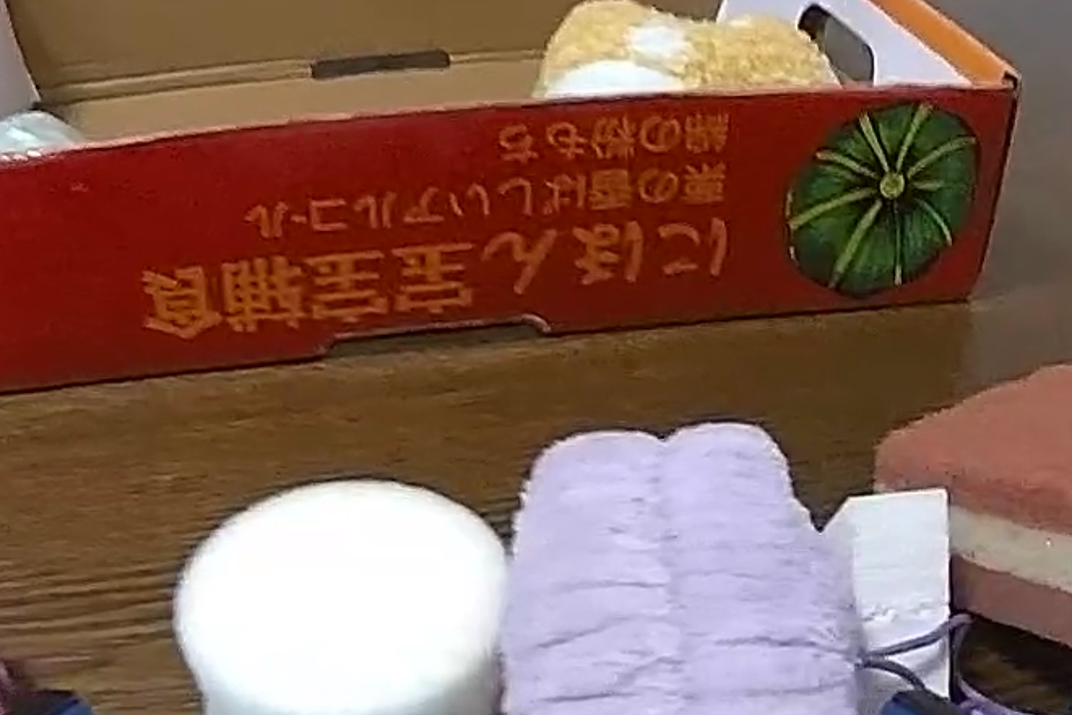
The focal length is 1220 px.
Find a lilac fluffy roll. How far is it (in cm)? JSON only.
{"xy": [684, 699], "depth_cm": 16.9}
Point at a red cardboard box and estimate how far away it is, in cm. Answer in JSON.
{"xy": [400, 268], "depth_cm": 30.7}
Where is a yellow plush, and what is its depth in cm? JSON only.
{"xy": [684, 49], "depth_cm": 36.4}
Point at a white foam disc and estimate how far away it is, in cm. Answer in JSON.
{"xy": [343, 626], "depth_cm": 20.0}
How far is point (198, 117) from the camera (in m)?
0.467
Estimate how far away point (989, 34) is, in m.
0.554
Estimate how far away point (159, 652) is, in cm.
23.9
